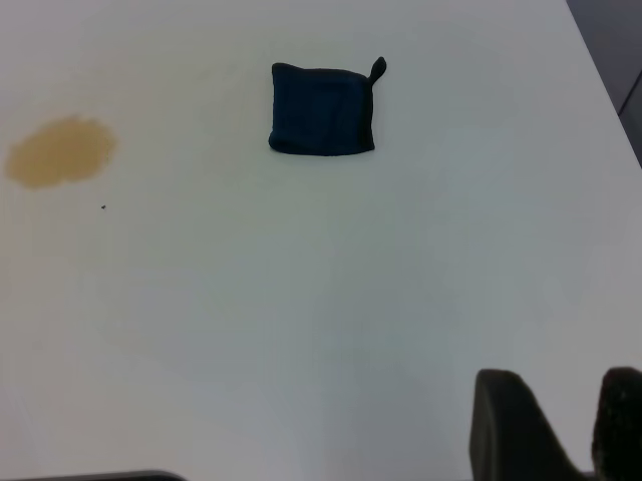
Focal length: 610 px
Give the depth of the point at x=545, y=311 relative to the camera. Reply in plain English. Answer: In this image, the depth of the point at x=545, y=311 is roughly 20.3 inches.
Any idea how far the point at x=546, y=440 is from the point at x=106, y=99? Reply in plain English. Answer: The Euclidean distance from the point at x=546, y=440 to the point at x=106, y=99 measures 25.2 inches.
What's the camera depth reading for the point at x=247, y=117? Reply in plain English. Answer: In camera coordinates, the point at x=247, y=117 has a depth of 25.1 inches.
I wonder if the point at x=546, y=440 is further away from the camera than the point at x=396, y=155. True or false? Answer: False
